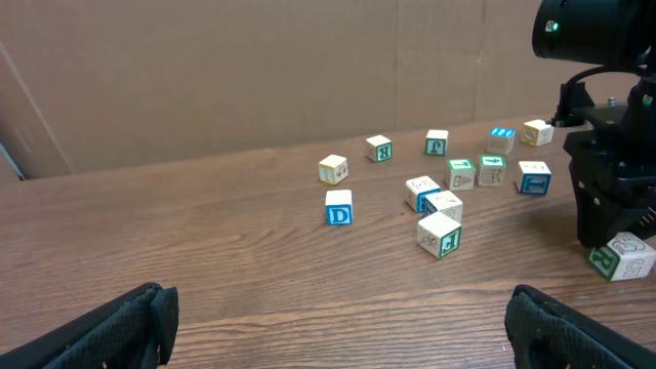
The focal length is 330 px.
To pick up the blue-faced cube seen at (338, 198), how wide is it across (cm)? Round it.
3
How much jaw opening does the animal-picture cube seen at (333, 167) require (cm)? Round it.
4
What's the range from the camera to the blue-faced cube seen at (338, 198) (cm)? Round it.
39
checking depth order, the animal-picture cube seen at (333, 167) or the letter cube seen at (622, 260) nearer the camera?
letter cube
